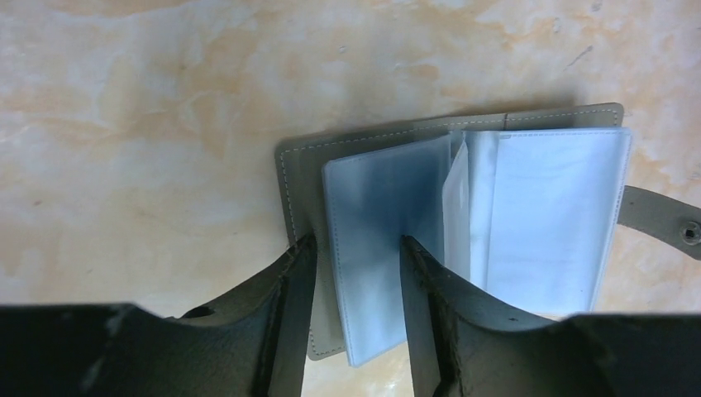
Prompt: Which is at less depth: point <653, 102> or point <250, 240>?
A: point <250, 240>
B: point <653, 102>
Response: A: point <250, 240>

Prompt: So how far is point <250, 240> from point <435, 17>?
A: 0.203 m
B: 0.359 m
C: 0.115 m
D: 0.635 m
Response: C: 0.115 m

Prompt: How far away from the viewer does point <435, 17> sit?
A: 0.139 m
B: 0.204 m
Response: A: 0.139 m

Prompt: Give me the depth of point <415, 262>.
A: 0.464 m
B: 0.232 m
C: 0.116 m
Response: C: 0.116 m

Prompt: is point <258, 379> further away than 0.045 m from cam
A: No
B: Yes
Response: B: Yes

